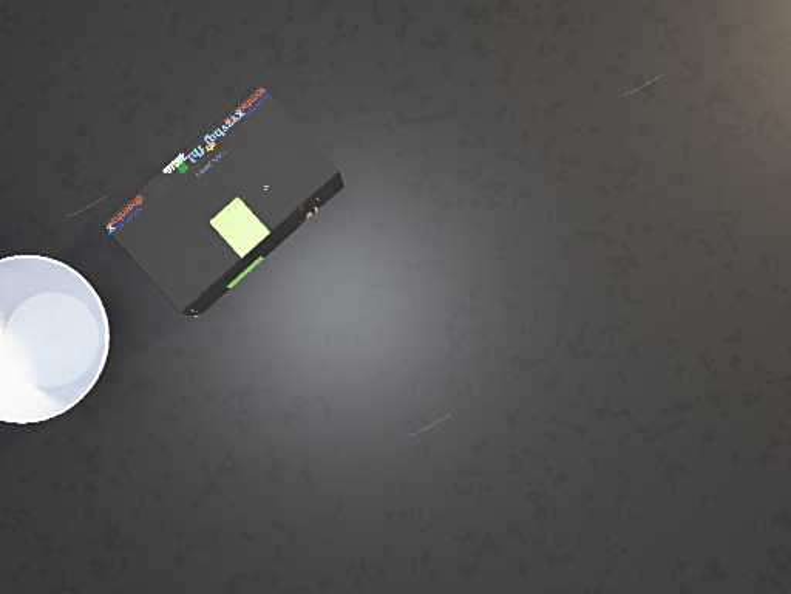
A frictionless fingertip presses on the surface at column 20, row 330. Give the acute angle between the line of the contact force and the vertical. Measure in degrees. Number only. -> 0
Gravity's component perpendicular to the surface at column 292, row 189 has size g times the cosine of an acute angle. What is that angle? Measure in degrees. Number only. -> 0
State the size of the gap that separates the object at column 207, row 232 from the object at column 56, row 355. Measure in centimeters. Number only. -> 2.4
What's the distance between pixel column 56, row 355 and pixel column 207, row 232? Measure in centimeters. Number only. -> 11.3
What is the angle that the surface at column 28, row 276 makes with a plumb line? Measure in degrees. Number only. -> 27
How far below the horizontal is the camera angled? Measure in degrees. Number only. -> 86
